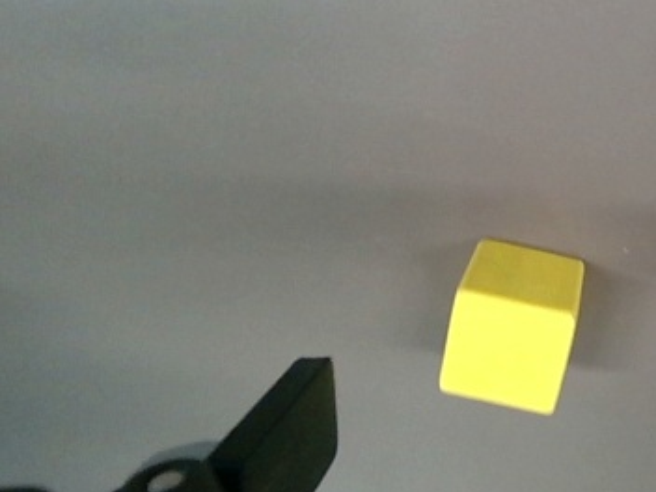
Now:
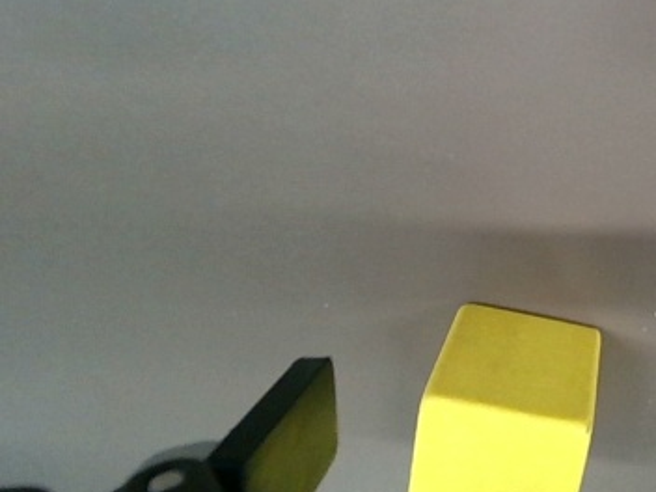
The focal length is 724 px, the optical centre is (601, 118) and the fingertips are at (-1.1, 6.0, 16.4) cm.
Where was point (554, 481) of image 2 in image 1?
[548, 357]
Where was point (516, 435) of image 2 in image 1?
[522, 320]
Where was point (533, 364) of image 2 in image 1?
[534, 277]
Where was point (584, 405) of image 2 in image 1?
[571, 303]
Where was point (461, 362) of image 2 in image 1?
[483, 272]
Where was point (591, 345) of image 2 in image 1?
[577, 269]
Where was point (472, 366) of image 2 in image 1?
[491, 275]
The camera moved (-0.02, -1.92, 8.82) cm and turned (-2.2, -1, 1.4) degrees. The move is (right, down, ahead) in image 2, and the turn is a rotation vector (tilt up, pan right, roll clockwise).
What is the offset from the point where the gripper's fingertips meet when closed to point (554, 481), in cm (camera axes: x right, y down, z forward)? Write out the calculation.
Same point in image 1: (548, 357)
Lens distortion: small
Without the rotation = (548, 357) rotated by (2.2, 1, -1.4) degrees = (567, 327)
Parallax in y = 327 - 481 = -154 px
Pixels from centre = 327 - 118 = 209 px
Depth = (focal length * move down - pixels from centre * move ahead) / parallax = (724 * (-1.92) - 209 * 8.82) / (-154) = (-1390.08 - 1843.38) / (-154) = -3233.46 / (-154) = 21.0 cm
Right of the camera = (x - centre x) * depth / focal length = (554 - 601) * 21.0 / 724 = -1.4 cm
Down from the camera = (y - centre y) * depth / focal length = (481 - 118) * 21.0 / 724 = 10.5 cm
From the fingertips = (right, down, depth) - fingertips = (-1.4, 10.5, 21.0) - (-1.1, 6.0, 16.4) = (-0.3, 4.5, 4.6) cm
Between the fingers? no
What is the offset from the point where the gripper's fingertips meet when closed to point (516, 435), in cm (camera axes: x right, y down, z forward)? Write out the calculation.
Same point in image 1: (522, 320)
Lens distortion: small
Without the rotation = (522, 320) rotated by (2.2, 1, -1.4) degrees = (540, 292)
Parallax in y = 292 - 435 = -143 px
Pixels from centre = 292 - 118 = 174 px
Depth = (focal length * move down - pixels from centre * move ahead) / parallax = (724 * (-1.92) - 174 * 8.82) / (-143) = (-1390.08 - 1534.68) / (-143) = -2924.76 / (-143) = 20.5 cm
Right of the camera = (x - centre x) * depth / focal length = (516 - 601) * 20.5 / 724 = -2.4 cm
Down from the camera = (y - centre y) * depth / focal length = (435 - 118) * 20.5 / 724 = 9.0 cm
From the fingertips = (right, down, depth) - fingertips = (-2.4, 9.0, 20.5) - (-1.1, 6.0, 16.4) = (-1.3, 3.0, 4.1) cm
Between the fingers? no
